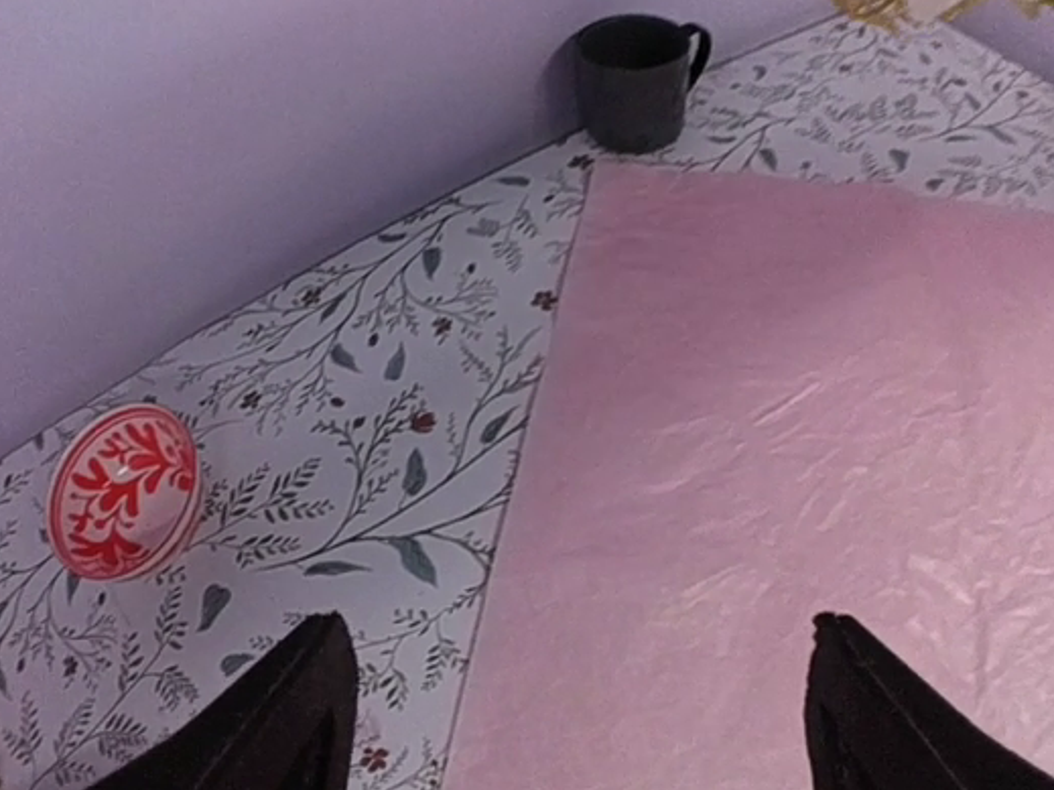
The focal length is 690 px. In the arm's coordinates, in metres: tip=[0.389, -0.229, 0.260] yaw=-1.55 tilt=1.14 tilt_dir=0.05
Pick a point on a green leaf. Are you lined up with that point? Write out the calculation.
Green leaf: at (417, 563)
Going straight down, the gripper lands at: (609, 747)
Error right in the picture ≈ -0.103 m
Error up in the picture ≈ 0.098 m
Picture right, in the arm's axes = (cos(yaw), sin(yaw)) = (cos(-1.55), sin(-1.55)) = (0.021, -1.000)
Picture up, in the arm's axes = (-sin(yaw), cos(yaw)) = (1.000, 0.021)
Move = error right · picture right + error up · picture up = -0.103 · (0.021, -1.000) + 0.098 · (1.000, 0.021) = (0.096, 0.105) m
New position = tip + move = (0.389, -0.229) + (0.096, 0.105) = (0.485, -0.124) m
Length of the move = √(0.096² + 0.105²) = 0.142 m
Lined up (within 0.02 m)? 0.142 ≥ 0.02, so no
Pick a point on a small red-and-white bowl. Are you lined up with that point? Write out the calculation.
Small red-and-white bowl: at (124, 488)
Going straight down, the gripper lands at: (609, 747)
Error right in the picture ≈ -0.303 m
Error up in the picture ≈ 0.124 m
Picture right, in the arm's axes = (cos(yaw), sin(yaw)) = (cos(-1.55), sin(-1.55)) = (0.021, -1.000)
Picture up, in the arm's axes = (-sin(yaw), cos(yaw)) = (1.000, 0.021)
Move = error right · picture right + error up · picture up = -0.303 · (0.021, -1.000) + 0.124 · (1.000, 0.021) = (0.118, 0.306) m
New position = tip + move = (0.389, -0.229) + (0.118, 0.306) = (0.507, 0.077) m
Length of the move = √(0.118² + 0.306²) = 0.328 m
Lined up (within 0.02 m)? 0.328 ≥ 0.02, so no
